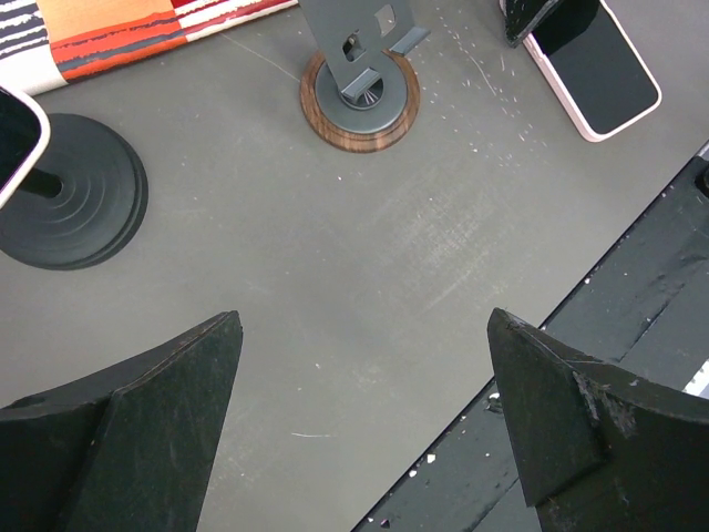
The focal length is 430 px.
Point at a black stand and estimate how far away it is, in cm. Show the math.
Location: (74, 213)
Edges: (44, 267), (115, 131)
Span in pixels = sqrt((115 - 44)**2 + (267 - 131)**2) = 153 px
True span ~ 10.7 cm
Depth = focal length * true span / span in pixels = 430 * 10.7 / 153 = 30.1 cm
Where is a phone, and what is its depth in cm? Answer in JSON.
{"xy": [579, 47], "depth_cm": 35.2}
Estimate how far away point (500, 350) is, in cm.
13.6
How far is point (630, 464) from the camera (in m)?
0.069
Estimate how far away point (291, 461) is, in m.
0.311
